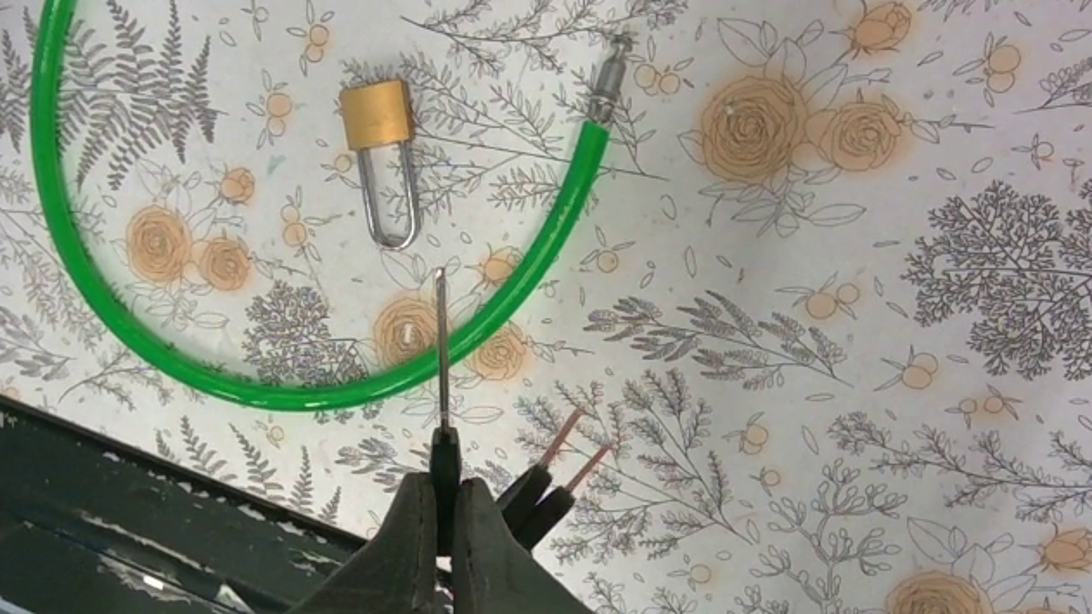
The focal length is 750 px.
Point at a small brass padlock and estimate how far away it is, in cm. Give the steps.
Location: (372, 104)
Edges: (372, 86), (399, 248)
Size in the image = √((399 - 372)² + (248 - 86)²) = 164 px
Real size ≈ 7.2 cm
Depth = focal length · real size / size in the image = 750 · 7.2 / 164 = 32.9 cm
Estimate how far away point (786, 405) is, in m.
0.32
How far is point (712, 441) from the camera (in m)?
0.33
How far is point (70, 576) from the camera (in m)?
0.44
